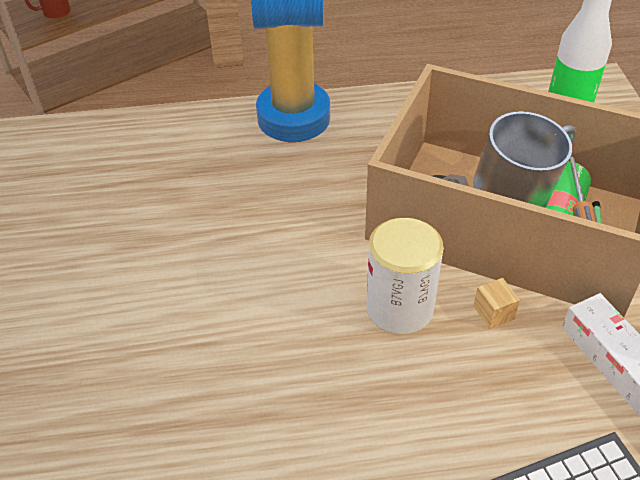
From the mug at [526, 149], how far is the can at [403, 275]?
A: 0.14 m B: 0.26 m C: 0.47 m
B
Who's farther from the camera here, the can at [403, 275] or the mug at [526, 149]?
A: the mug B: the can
A
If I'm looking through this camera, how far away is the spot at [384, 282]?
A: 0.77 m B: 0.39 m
A
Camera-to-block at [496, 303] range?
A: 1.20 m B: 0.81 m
B
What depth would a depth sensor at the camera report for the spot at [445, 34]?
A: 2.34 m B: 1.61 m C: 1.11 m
A
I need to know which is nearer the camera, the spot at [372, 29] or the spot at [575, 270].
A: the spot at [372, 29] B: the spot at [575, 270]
B
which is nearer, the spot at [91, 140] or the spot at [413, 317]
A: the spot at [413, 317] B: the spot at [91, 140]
A
